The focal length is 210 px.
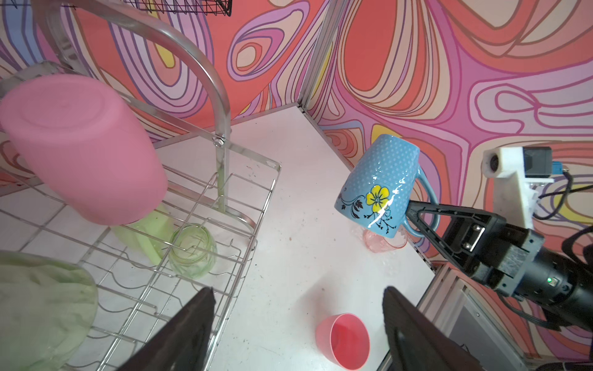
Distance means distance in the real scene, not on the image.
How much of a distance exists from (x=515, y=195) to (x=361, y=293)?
39.5 cm

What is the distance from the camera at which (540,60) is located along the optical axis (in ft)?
1.178

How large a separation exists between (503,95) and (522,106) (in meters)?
0.036

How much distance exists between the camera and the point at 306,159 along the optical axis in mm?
685

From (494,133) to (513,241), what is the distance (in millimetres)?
348

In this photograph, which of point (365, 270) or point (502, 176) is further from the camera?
point (365, 270)

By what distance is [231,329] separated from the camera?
1.345 feet

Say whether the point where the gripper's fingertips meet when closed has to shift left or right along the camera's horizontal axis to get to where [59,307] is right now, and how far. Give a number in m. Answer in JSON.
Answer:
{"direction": "left", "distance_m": 0.156}

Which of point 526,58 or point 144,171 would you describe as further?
point 526,58

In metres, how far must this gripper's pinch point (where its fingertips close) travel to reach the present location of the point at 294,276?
0.430

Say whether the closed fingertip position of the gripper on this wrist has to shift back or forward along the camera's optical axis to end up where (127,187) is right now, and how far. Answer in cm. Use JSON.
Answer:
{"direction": "forward", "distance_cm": 7.7}

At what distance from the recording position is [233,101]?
2.130 feet

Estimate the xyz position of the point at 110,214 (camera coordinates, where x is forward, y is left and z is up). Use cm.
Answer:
(18.0, 16.3, -2.6)

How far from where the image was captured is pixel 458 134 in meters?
0.488

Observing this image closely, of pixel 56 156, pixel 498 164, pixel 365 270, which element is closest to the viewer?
pixel 56 156

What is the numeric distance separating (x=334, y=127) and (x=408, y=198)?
58.7 cm

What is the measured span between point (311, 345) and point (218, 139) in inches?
17.25

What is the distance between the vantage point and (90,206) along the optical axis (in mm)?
168

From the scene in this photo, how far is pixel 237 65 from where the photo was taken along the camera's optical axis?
570mm

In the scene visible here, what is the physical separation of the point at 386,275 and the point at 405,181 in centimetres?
42.3

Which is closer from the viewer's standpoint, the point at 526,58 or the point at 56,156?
the point at 56,156

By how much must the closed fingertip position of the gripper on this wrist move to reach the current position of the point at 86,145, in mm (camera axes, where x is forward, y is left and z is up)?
(39, 135, 73)

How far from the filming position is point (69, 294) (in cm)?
14.5

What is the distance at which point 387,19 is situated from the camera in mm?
518

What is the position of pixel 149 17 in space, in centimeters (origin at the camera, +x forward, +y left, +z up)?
(15.4, 11.1, 11.4)

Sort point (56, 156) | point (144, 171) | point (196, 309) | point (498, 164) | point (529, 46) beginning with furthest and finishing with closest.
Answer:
point (529, 46) > point (498, 164) > point (144, 171) > point (56, 156) > point (196, 309)

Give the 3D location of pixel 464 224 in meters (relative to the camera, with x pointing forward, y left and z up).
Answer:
(0.238, -0.191, -0.045)
